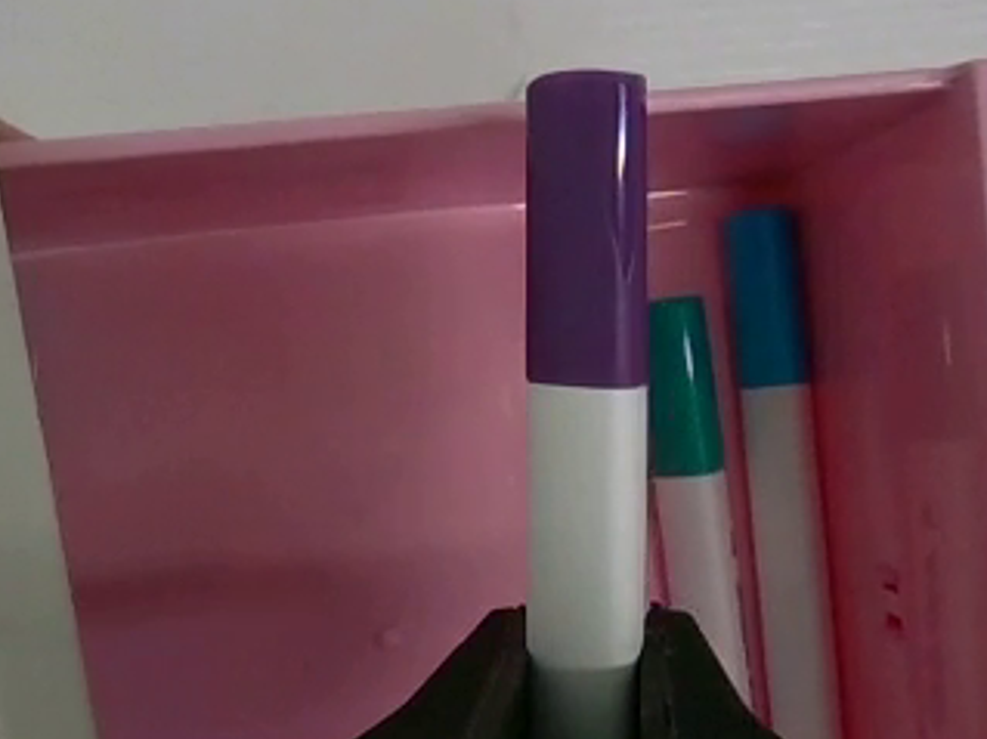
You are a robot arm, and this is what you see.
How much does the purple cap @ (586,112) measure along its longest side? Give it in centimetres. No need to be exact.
Around 3 cm.
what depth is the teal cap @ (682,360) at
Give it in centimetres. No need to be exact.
Around 20 cm.
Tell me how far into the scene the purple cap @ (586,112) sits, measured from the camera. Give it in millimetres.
Around 114 mm.
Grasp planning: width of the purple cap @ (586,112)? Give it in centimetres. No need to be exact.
Around 1 cm.
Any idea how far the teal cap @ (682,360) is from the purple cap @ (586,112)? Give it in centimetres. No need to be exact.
Around 9 cm.
